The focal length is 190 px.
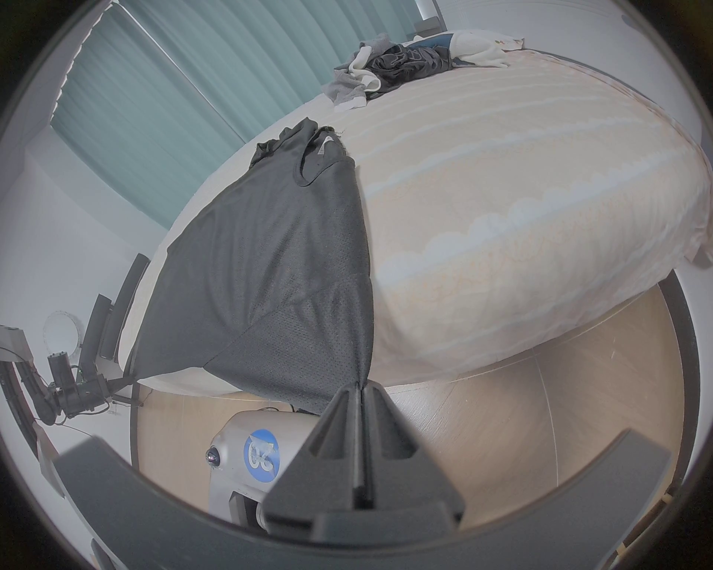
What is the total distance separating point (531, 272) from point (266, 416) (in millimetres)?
401

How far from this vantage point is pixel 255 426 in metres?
0.277

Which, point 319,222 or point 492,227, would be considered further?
point 319,222

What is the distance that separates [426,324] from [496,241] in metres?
0.063

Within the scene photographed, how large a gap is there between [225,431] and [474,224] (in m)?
0.530

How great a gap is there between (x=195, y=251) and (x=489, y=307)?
0.408 metres

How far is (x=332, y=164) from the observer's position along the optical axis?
17.0 cm

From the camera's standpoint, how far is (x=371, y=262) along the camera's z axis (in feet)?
0.381

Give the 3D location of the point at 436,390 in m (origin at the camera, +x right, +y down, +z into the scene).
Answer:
(0.188, 0.248, 0.398)

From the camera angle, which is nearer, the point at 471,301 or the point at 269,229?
the point at 471,301

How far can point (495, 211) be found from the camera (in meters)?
0.094

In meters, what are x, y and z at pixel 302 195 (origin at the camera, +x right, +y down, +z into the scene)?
(-0.055, -0.091, 0.183)

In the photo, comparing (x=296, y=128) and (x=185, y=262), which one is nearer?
(x=185, y=262)

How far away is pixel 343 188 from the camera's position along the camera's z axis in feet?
0.483

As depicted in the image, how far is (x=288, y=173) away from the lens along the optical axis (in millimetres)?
233

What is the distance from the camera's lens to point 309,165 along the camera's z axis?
0.723 ft

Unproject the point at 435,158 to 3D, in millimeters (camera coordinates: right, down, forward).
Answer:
(65, -103, 134)

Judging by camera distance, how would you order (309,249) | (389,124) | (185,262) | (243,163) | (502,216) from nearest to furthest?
1. (502,216)
2. (309,249)
3. (389,124)
4. (185,262)
5. (243,163)

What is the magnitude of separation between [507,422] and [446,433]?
0.450 feet

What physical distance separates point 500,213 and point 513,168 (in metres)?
0.048

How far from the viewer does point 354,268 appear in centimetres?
11.5

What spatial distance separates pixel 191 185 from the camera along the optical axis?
1.456 metres

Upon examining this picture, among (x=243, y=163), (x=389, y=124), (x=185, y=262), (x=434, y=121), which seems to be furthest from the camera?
(x=243, y=163)
